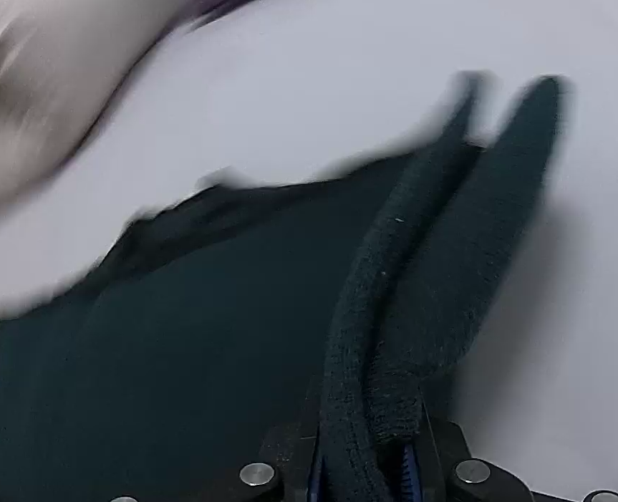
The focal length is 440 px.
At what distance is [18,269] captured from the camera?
0.422 m

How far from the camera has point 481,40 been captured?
0.300 m

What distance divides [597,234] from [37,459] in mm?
334

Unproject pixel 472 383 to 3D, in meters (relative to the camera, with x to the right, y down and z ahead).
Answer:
(0.066, 0.054, 0.168)

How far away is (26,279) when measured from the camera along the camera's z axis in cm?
39.7

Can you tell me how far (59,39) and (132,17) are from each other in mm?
163

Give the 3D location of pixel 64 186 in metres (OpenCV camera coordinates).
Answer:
(-0.295, -0.080, 0.477)

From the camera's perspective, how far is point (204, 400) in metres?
0.191

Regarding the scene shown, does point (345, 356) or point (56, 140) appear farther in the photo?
point (56, 140)

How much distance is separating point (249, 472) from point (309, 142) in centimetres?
25.8

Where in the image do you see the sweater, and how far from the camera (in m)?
(367,331), 0.111 m

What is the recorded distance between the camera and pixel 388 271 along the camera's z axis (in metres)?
0.120

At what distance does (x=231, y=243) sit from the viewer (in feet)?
0.820

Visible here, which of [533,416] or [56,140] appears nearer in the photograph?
[533,416]

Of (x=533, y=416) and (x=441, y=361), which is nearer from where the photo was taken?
(x=441, y=361)

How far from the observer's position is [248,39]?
0.482 metres

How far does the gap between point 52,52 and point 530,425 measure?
546 mm

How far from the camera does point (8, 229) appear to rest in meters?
0.508
